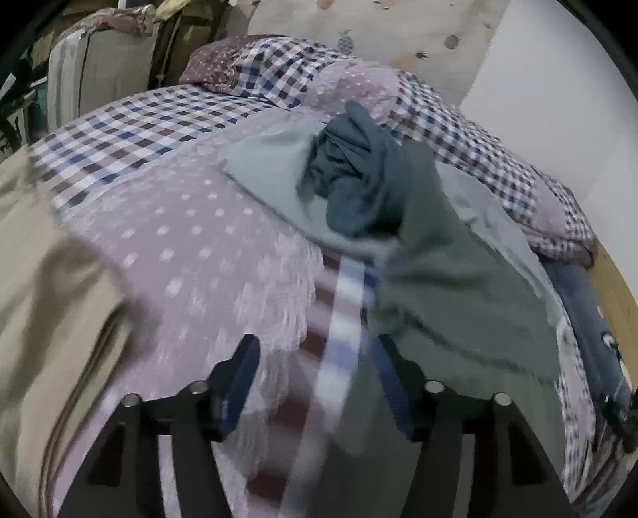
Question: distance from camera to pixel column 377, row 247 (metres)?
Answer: 0.234

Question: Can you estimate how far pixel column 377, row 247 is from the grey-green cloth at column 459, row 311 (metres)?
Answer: 0.116

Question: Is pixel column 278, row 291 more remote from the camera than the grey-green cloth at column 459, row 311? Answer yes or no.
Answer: no

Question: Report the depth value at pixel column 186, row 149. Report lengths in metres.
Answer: 0.262

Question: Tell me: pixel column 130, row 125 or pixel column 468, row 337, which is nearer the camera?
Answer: pixel column 468, row 337

